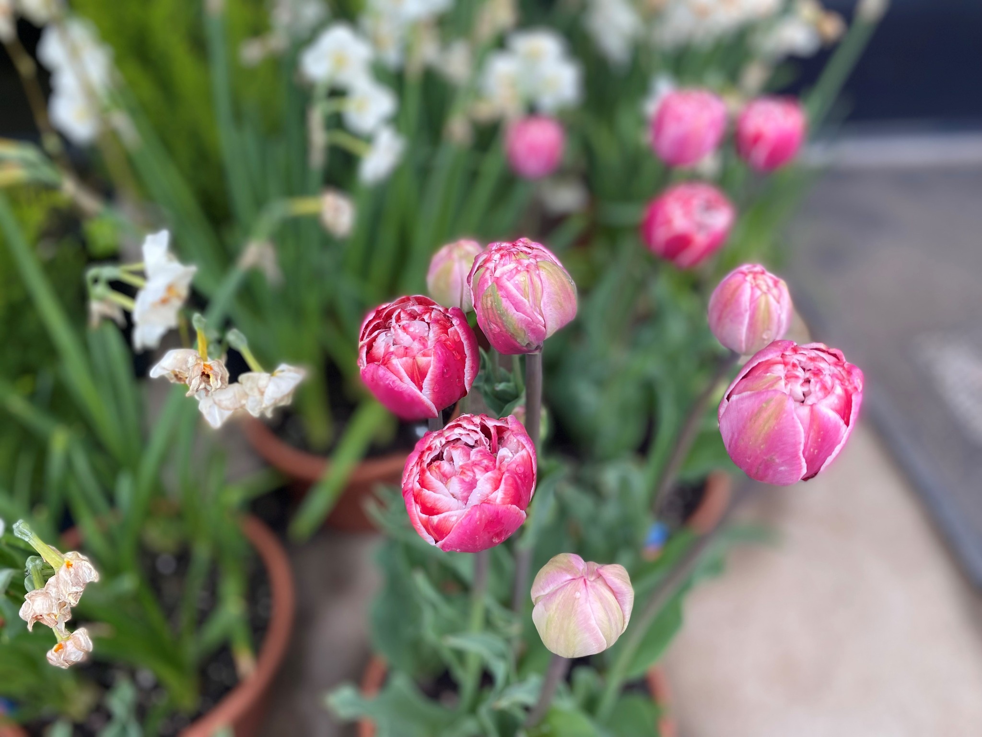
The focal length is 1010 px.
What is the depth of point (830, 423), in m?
0.388
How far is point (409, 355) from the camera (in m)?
0.385
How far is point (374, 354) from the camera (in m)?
0.395
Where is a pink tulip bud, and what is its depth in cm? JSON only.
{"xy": [789, 411], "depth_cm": 38.2}
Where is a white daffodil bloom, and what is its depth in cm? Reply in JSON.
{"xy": [159, 292], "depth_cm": 47.7}
